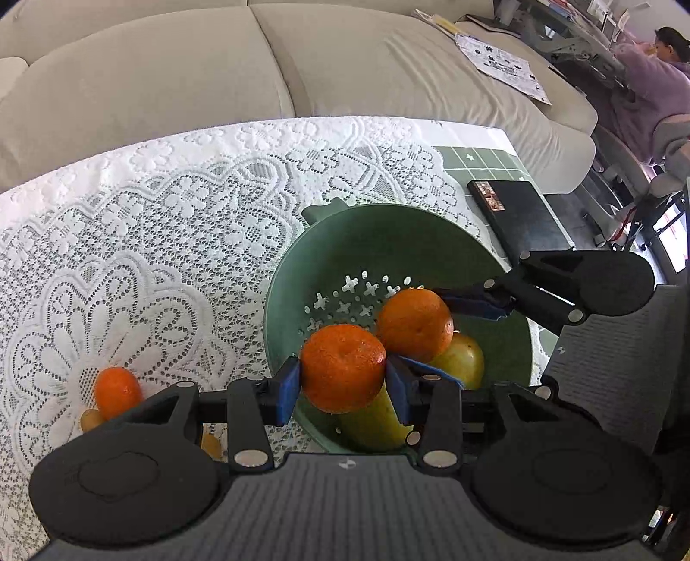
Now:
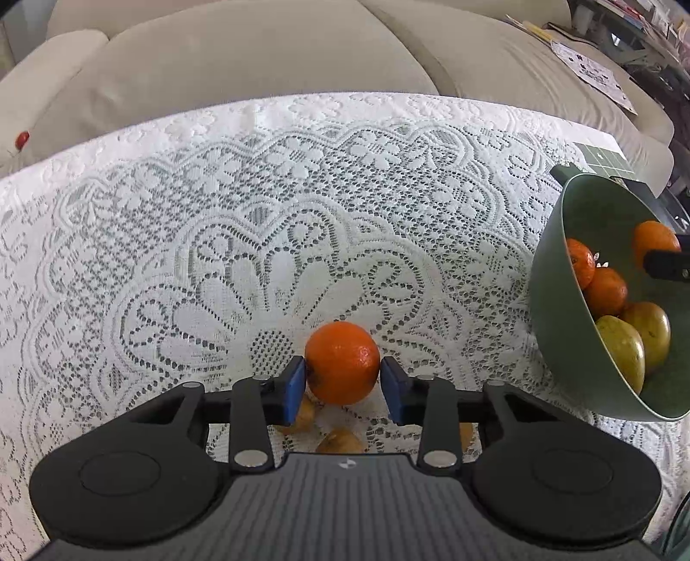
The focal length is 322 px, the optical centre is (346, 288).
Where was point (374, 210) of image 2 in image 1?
[170, 261]
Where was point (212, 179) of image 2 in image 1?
[64, 241]
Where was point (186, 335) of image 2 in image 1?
[47, 371]
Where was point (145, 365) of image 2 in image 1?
[27, 392]
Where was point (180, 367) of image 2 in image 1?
[44, 393]
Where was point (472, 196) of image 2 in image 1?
[265, 233]
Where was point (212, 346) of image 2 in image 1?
[60, 379]
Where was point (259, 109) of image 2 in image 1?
[107, 164]
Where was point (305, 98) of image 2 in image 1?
[146, 146]
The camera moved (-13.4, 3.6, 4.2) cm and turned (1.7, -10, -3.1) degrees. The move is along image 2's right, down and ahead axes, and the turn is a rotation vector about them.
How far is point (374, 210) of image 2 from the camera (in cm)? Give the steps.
In image 1: (170, 261)
Lens distortion: too large to triangulate
Estimated depth ≈ 24.6 cm
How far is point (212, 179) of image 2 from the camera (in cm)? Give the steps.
In image 1: (64, 241)
Lens distortion: too large to triangulate
Estimated depth ≈ 24.8 cm
